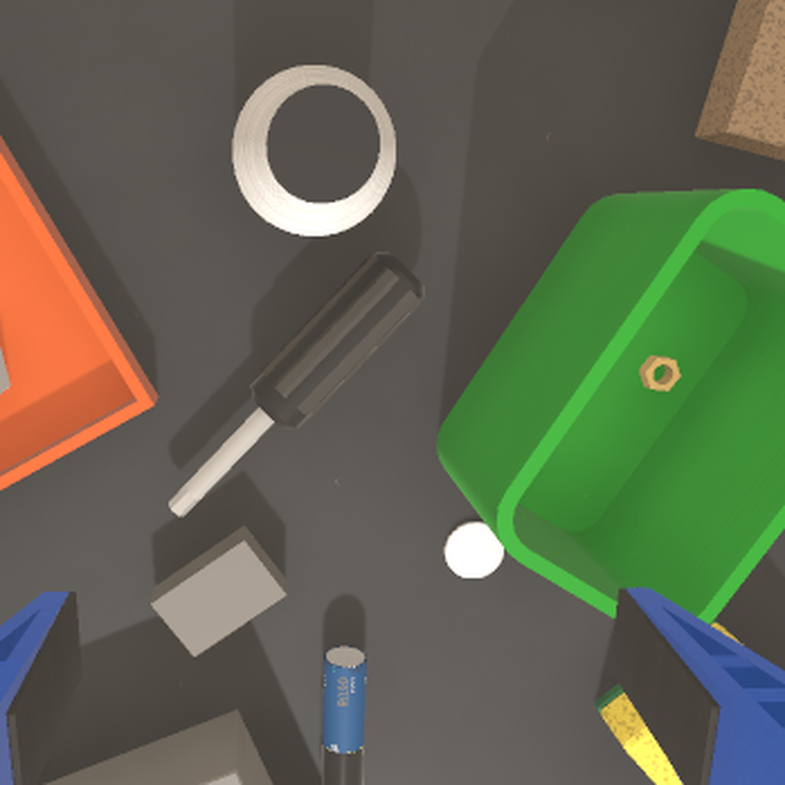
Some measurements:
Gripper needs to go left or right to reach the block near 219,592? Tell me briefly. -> The block near 219,592? left.
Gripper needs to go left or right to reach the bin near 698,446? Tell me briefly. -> The bin near 698,446? right.
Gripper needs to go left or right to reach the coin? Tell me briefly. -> The coin? right.
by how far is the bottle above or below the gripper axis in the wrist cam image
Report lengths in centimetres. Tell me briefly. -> About 8.3 centimeters up.
